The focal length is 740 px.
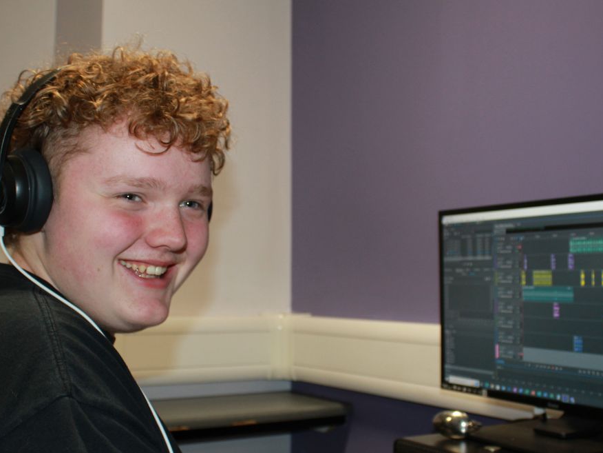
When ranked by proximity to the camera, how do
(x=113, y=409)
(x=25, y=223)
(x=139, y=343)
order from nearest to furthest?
(x=113, y=409) < (x=25, y=223) < (x=139, y=343)

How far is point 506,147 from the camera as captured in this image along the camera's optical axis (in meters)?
1.97

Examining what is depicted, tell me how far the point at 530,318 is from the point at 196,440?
40.2 inches

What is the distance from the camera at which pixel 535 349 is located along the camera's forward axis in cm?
153

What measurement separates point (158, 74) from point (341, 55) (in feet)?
5.62

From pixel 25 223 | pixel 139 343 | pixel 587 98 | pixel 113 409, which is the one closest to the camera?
pixel 113 409

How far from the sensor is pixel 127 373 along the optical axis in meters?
0.78

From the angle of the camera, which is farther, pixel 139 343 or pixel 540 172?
pixel 139 343

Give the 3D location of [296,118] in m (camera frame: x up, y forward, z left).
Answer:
(0.41, 2.77, 0.02)

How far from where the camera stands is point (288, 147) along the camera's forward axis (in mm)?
2785

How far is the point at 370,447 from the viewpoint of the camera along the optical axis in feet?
7.64

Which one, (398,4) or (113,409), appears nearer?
(113,409)

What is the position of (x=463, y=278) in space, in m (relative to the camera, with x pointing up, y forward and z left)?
(-0.12, 1.70, -0.37)

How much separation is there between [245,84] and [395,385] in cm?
121

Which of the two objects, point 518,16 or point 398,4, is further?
point 398,4

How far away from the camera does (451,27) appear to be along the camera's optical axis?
7.10 feet

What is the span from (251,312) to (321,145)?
0.65 m

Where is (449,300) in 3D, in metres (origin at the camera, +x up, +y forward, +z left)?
(-0.17, 1.74, -0.35)

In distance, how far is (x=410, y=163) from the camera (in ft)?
7.44

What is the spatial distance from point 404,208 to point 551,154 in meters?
0.54

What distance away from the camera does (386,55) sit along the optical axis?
94.1 inches

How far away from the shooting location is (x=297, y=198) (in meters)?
2.74

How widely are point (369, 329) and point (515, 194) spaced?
626mm
